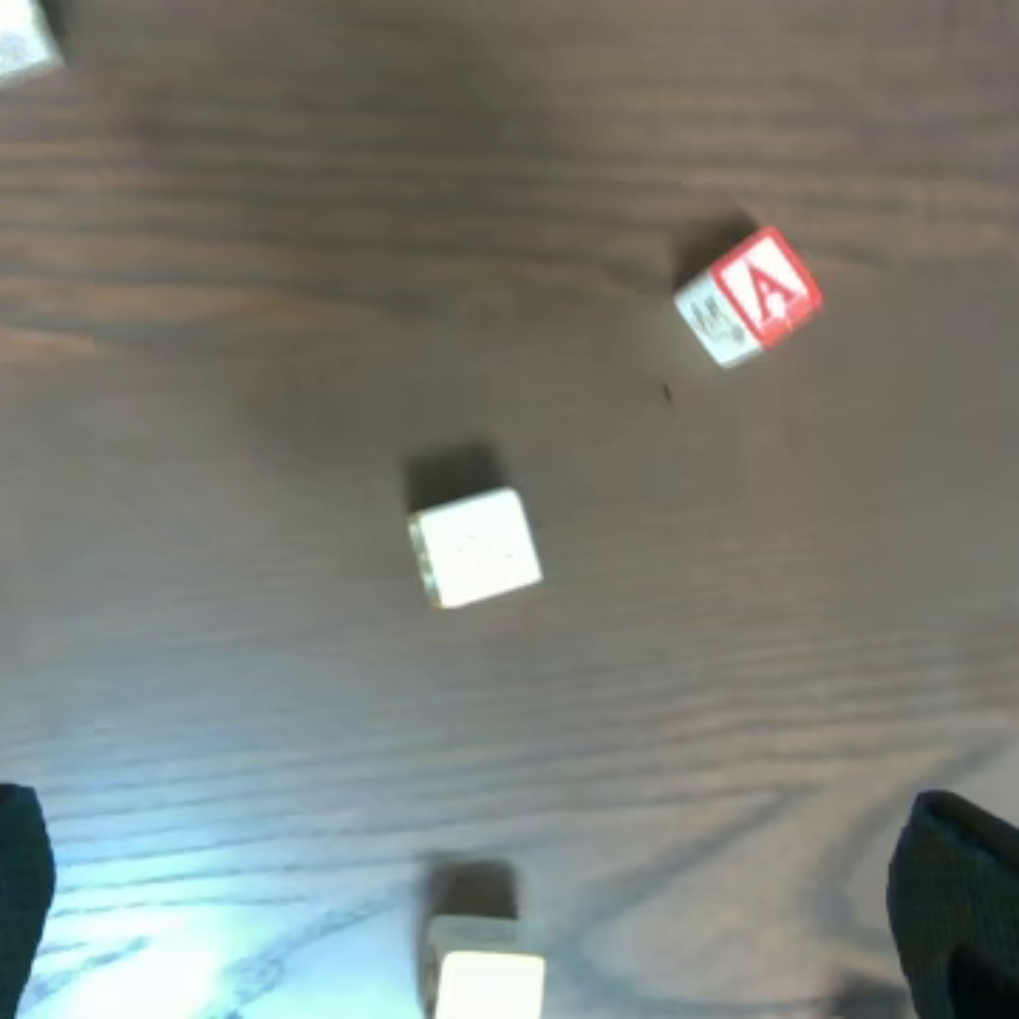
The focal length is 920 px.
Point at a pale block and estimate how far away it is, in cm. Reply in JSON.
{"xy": [471, 533], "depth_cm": 27.4}
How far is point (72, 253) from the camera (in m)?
0.289
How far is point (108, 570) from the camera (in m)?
0.284
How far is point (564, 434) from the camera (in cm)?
31.4
